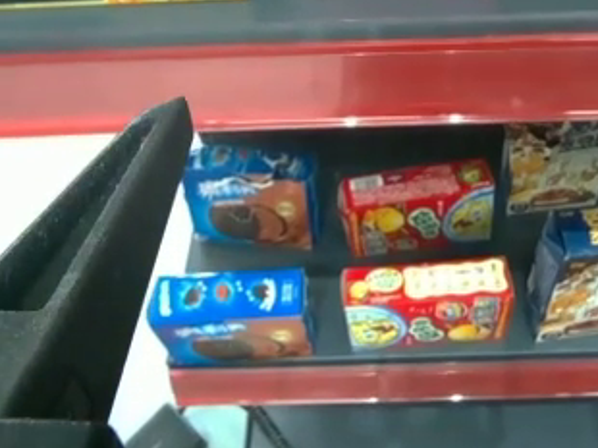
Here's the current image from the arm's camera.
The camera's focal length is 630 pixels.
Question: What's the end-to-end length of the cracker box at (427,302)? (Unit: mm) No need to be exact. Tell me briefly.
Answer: About 133 millimetres.

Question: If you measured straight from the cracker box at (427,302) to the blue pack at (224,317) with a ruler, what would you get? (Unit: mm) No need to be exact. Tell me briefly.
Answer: Straight line: 159 millimetres.

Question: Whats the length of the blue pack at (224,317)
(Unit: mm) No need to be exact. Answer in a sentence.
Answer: I'd put the blue pack at (224,317) at 123 millimetres.

